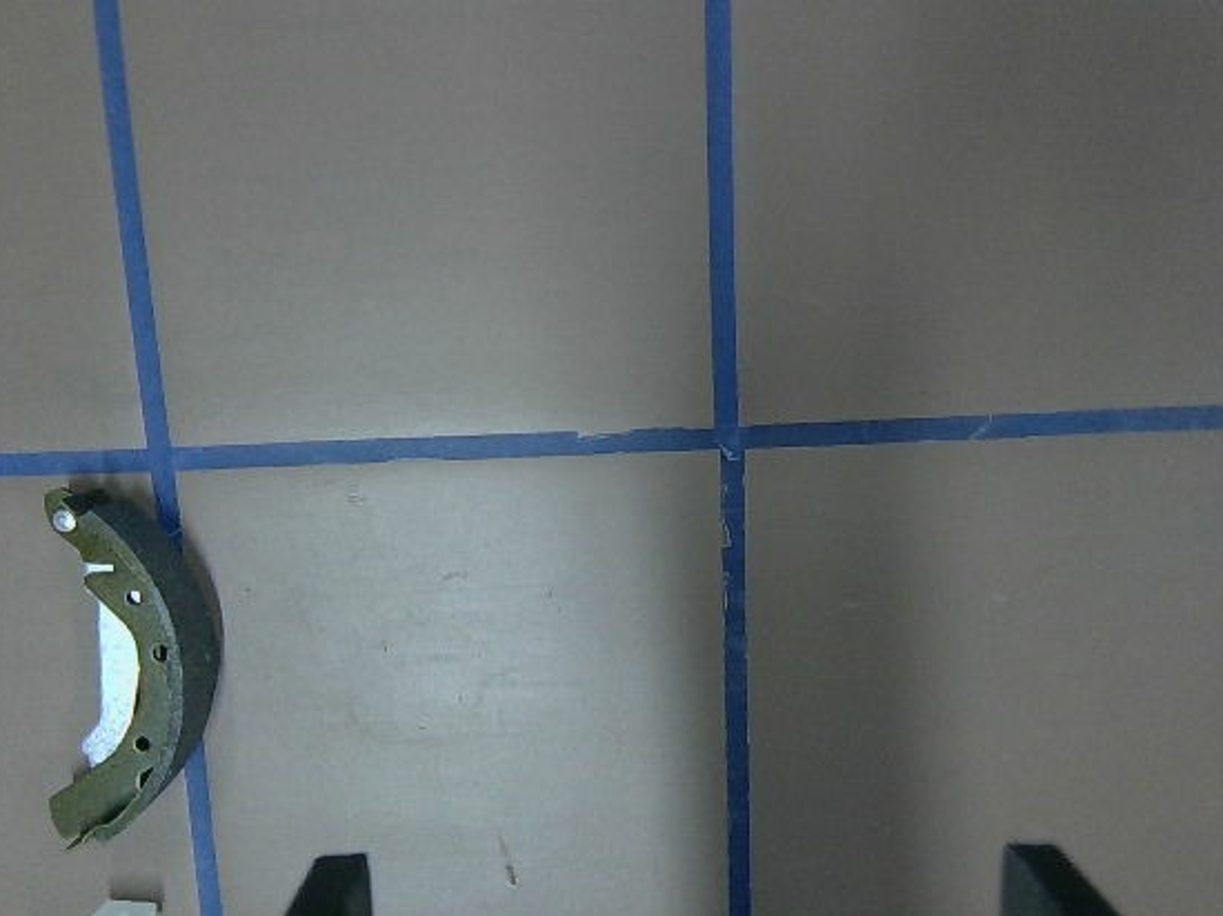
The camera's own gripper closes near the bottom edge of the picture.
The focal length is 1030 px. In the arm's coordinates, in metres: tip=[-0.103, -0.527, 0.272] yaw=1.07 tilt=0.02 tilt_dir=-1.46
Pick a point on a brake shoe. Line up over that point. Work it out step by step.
Brake shoe: pixel (138, 665)
Where the gripper would land: (647, 554)
Error right in the picture ≈ -0.213 m
Error up in the picture ≈ -0.041 m
Picture right, in the arm's axes = (cos(yaw), sin(yaw)) = (cos(1.07), sin(1.07)) = (0.480, 0.877)
Picture up, in the arm's axes = (-sin(yaw), cos(yaw)) = (-0.877, 0.480)
Move = error right · picture right + error up · picture up = -0.213 · (0.480, 0.877) + (-0.041) · (-0.877, 0.480) = (-0.066, -0.206) m
Target = tip + move = (-0.103, -0.527) + (-0.066, -0.206) = (-0.169, -0.733) m
Length of the move = √((-0.066)² + (-0.206)²) = 0.216 m
Lined up to begin with (within 0.02 m)? 0.216 ≥ 0.02, so no
